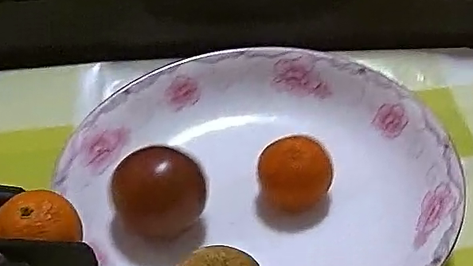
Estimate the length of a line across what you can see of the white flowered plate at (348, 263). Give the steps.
Real size ~ 17.9 cm
Edges: (53, 179), (463, 195)
Size in pixels = sqrt((463 - 53)**2 + (195 - 179)**2) = 410 px
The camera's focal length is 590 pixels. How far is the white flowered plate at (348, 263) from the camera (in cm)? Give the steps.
Distance = focal length * real size / size in pixels = 590 * 17.9 / 410 = 25.8 cm
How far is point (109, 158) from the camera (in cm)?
28.8
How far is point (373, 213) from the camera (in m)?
0.26
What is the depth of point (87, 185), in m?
0.27
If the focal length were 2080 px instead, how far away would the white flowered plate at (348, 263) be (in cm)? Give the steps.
Distance = focal length * real size / size in pixels = 2080 * 17.9 / 410 = 90.8 cm
